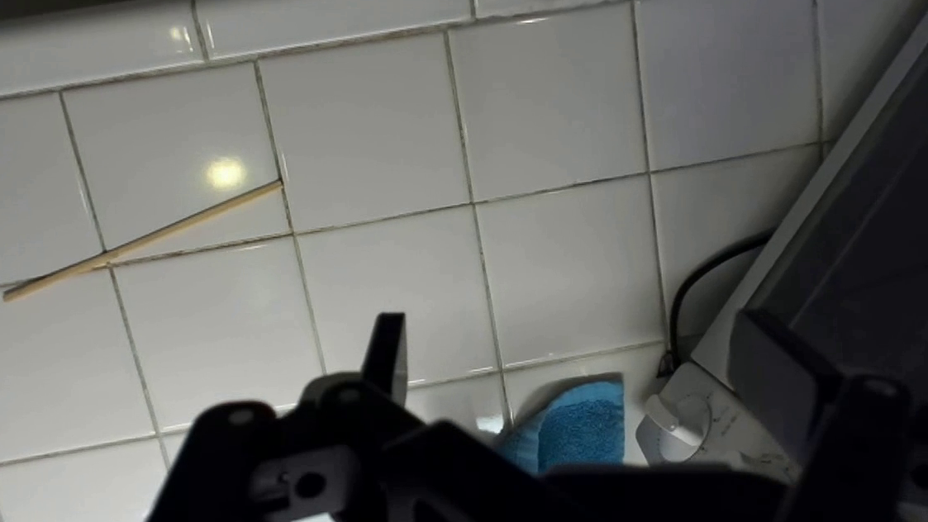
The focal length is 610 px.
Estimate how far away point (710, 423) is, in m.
0.330
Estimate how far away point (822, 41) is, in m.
0.373
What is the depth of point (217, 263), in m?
0.371
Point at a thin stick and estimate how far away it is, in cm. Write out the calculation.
Pixel: (106, 256)
Opposite edges: (3, 298), (282, 184)
Apparent size = √((282 − 3)² + (298 − 184)²) = 301 px
Actual size ≈ 18.1 cm
Depth = focal length × actual size ÷ apparent size = 610 × 18.1 ÷ 301 = 36.7 cm
